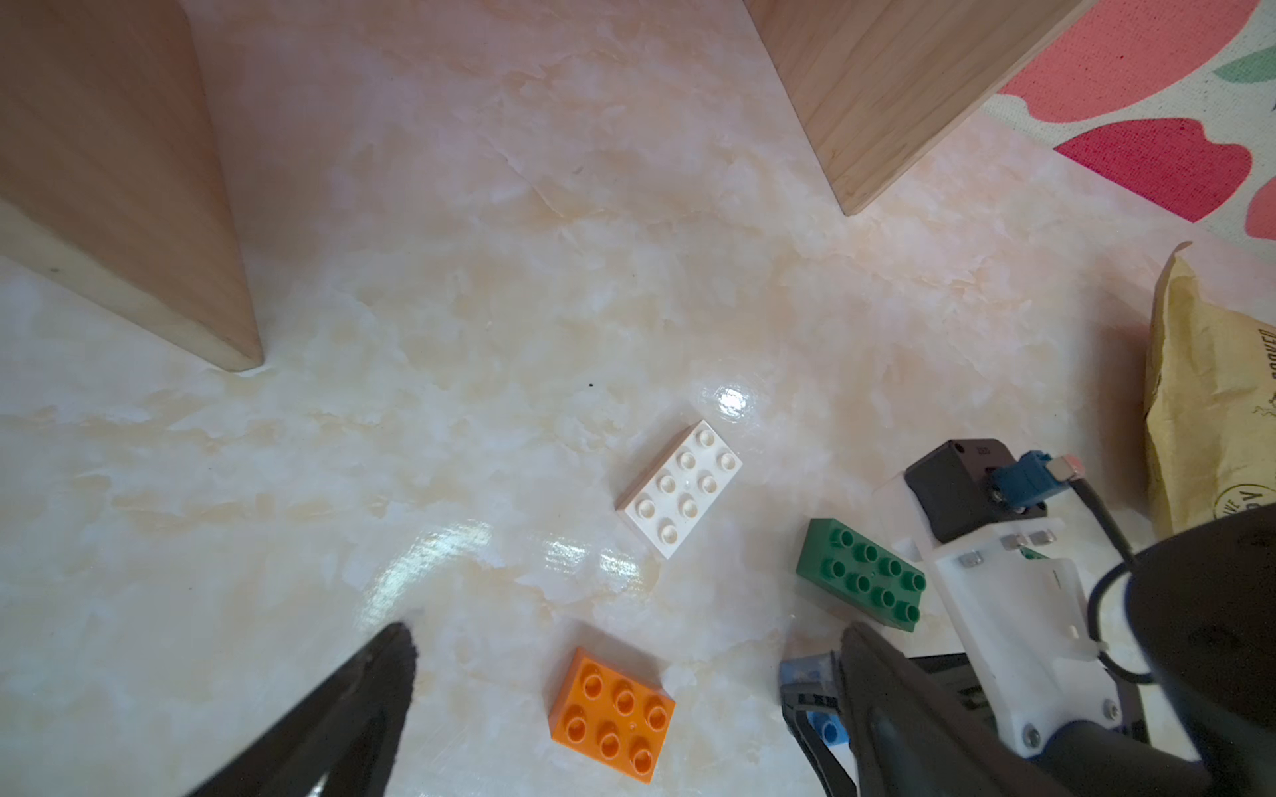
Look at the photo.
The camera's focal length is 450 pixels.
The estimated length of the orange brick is 5.1 cm.
